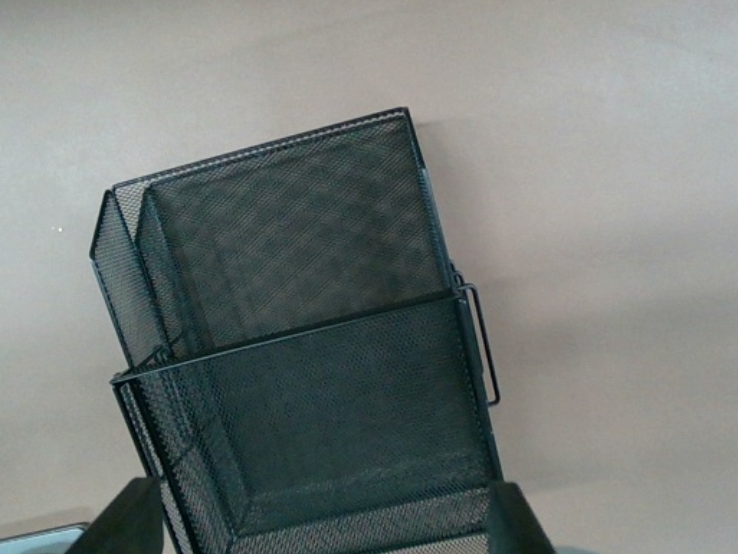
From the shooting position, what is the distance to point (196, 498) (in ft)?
1.47

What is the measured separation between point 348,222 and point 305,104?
0.11m

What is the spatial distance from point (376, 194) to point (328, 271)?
82 mm

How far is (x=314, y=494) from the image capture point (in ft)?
1.80

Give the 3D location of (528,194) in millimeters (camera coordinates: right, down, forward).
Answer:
(143, -74, 502)

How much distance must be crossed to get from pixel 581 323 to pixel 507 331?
0.230ft

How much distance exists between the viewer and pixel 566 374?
1.738ft

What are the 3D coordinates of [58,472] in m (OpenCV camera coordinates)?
(-0.319, 0.201, 0.560)

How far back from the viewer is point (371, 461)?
543mm

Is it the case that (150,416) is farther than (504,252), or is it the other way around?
(504,252)

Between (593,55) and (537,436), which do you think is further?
(537,436)

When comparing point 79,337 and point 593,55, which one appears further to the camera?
point 79,337

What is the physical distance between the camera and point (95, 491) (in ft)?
1.84

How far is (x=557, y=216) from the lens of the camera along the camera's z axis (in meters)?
0.51

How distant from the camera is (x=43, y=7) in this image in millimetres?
486

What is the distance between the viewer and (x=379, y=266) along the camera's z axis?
516mm

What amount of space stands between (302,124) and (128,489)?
406 millimetres
